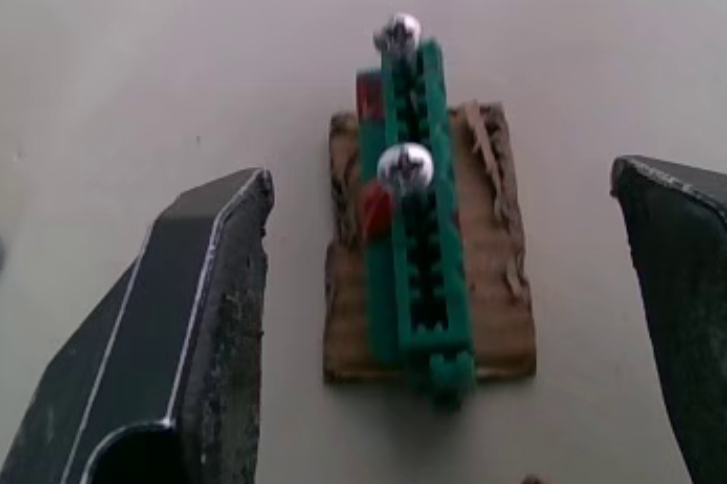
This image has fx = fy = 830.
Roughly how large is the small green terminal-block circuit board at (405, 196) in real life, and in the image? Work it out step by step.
Actual size ~ 4.8 cm
Edges: (392, 56), (425, 390)
Size in the image = sqrt((425 - 392)**2 + (390 - 56)**2) = 336 px
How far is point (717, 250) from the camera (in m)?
0.073
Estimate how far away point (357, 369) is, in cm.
11.1
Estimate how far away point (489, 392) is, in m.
0.110
